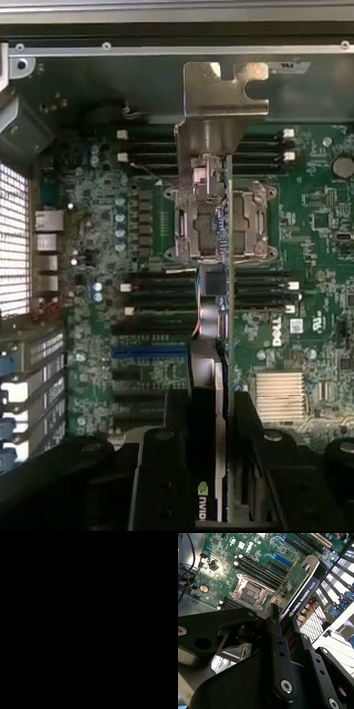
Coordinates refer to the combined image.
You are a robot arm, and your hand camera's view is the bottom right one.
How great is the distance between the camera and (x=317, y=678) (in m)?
0.073

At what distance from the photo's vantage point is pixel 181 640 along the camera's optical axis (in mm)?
64

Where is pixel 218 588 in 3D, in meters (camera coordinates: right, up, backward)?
(-0.125, 0.086, -0.394)

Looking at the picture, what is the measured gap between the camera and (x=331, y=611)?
0.278 m

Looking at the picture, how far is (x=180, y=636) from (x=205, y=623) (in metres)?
0.016

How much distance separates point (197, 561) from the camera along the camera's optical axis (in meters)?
0.366

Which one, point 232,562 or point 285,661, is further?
point 232,562

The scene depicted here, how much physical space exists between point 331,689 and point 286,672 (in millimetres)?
24

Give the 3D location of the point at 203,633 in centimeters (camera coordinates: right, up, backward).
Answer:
(-3.1, -0.6, -7.4)

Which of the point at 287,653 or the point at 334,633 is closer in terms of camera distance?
the point at 287,653

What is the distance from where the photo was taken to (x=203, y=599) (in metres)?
0.414

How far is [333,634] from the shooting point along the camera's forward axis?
18.80 inches

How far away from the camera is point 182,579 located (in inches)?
15.42

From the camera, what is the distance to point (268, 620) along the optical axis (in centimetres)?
11.3

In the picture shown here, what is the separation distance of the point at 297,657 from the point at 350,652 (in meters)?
0.516

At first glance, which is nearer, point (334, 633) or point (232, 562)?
point (232, 562)

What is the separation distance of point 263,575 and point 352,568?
199 mm
